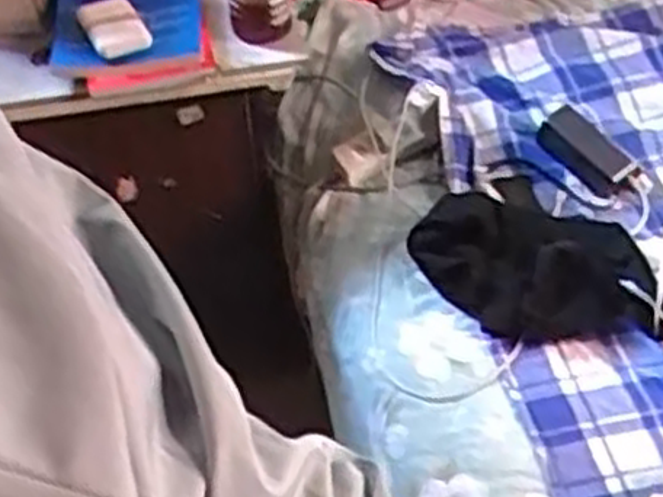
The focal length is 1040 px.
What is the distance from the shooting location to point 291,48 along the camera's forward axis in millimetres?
1247

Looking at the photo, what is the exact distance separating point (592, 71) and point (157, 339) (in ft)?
4.154

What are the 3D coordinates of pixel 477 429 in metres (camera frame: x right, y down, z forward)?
(0.163, 0.202, 1.148)

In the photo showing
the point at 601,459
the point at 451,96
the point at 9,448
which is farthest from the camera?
the point at 451,96

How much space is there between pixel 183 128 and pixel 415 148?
0.312 meters

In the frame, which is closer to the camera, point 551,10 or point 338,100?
point 338,100

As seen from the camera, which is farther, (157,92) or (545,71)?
(545,71)

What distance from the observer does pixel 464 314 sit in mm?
1241

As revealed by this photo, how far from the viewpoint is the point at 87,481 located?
0.239 metres

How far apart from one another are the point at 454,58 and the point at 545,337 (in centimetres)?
47.9

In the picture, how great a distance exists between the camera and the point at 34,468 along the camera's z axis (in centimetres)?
23.1

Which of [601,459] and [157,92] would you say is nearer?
[601,459]

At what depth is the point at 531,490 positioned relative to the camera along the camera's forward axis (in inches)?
42.94

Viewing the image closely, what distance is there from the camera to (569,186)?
137.9 centimetres

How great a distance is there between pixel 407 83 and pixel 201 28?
29.1 centimetres

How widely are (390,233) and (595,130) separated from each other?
0.338 metres

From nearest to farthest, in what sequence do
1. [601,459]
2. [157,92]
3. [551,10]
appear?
[601,459] → [157,92] → [551,10]

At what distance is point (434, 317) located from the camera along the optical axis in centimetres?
125.0

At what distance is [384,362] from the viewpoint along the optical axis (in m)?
1.227

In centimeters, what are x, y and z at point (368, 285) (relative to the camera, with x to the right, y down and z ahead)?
(4.7, 4.6, 129.8)

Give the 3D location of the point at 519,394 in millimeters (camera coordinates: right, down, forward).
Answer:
(214, 166, 1171)

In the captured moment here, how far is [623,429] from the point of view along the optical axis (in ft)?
3.748

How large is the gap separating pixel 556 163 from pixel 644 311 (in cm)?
27.1
